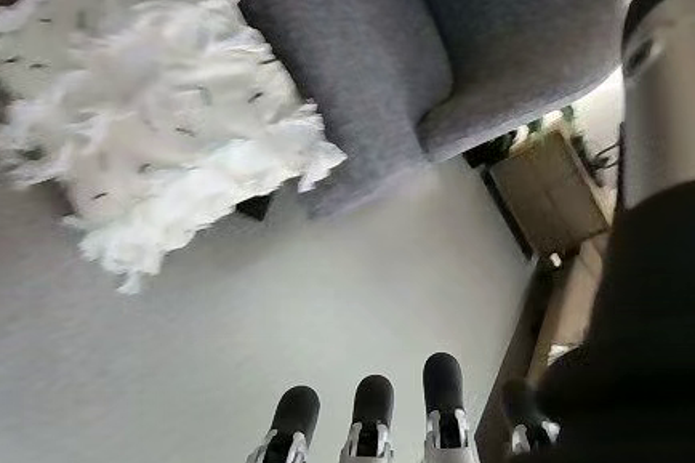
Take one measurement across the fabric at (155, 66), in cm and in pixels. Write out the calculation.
Real size ≈ 38.6 cm
Endpoints: (2, 154), (241, 17)
Apparent size = √((241 - 2)² + (154 - 17)²) = 275 px
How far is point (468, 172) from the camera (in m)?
1.974
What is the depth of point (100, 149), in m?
0.634
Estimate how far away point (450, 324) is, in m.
1.486
